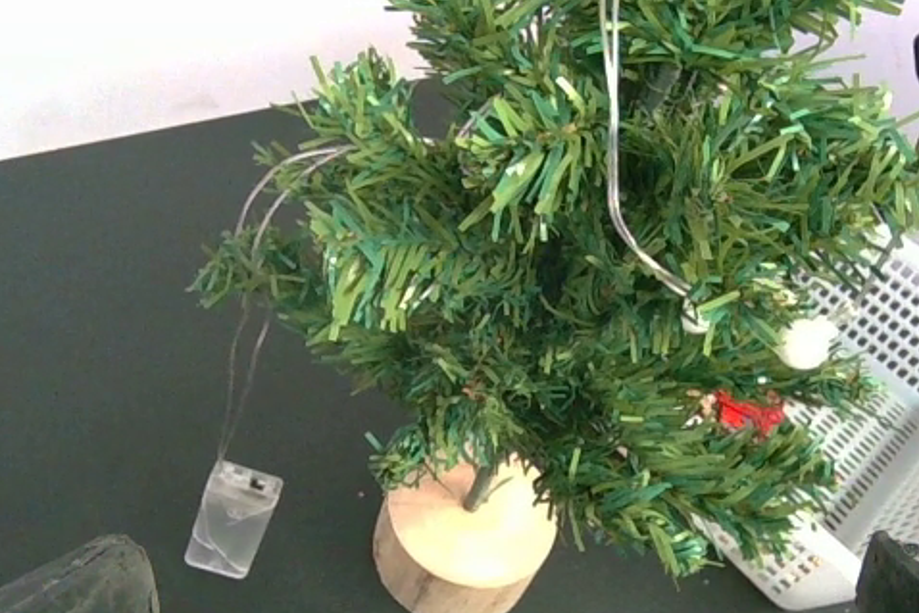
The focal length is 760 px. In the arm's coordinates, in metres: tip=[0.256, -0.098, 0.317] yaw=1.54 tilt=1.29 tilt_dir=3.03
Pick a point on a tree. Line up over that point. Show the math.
Tree: pixel (552, 323)
Where the gripper would land: below the picture
Offset right in the picture ≈ 0.034 m
Offset up in the picture ≈ 0.139 m
Picture right, in the arm's axes = (cos(yaw), sin(yaw)) = (cos(1.54), sin(1.54)) = (0.031, 1.000)
Picture up, in the arm's axes = (-sin(yaw), cos(yaw)) = (-1.000, 0.031)
Move = offset right * picture right + offset up * picture up = 0.034 * (0.031, 1.000) + 0.139 * (-1.000, 0.031) = (-0.138, 0.038) m
New position = tip + move = (0.256, -0.098) + (-0.138, 0.038) = (0.118, -0.060) m
Length of the move = sqrt((-0.138)^2 + 0.038^2) = 0.143 m
Lined up before moving (within 0.02 m)? 0.143 >= 0.02, so no
